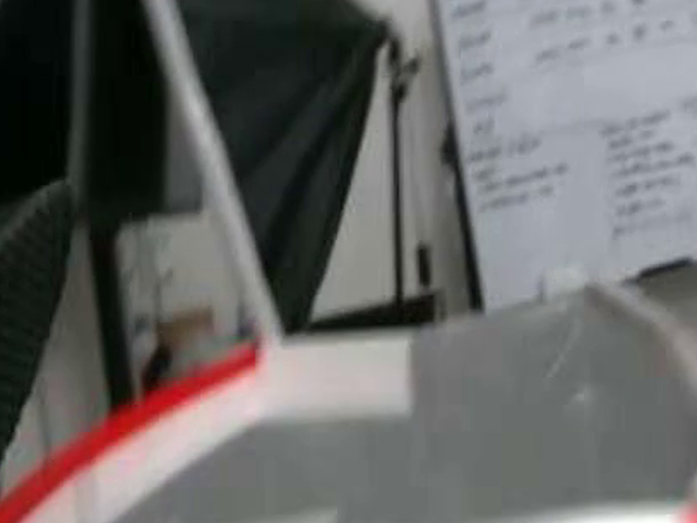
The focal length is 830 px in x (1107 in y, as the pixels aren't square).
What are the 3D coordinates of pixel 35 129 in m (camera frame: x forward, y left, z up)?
(0.937, 0.356, 0.113)

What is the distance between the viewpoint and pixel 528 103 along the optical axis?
2.494 metres

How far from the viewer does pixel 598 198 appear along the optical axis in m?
2.505

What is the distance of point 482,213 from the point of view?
8.290 ft

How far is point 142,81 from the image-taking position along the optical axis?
1.146m

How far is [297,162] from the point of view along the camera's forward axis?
4.359 ft

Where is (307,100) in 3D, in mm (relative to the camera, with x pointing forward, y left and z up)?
(1341, 66, 196)

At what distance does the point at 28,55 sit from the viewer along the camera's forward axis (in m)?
0.910

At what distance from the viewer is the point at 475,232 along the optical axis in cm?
253.2

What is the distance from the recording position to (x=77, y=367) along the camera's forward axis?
144.9cm

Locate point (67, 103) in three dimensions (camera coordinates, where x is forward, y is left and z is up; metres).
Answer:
(0.985, 0.335, 0.142)

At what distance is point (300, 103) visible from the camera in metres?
1.336
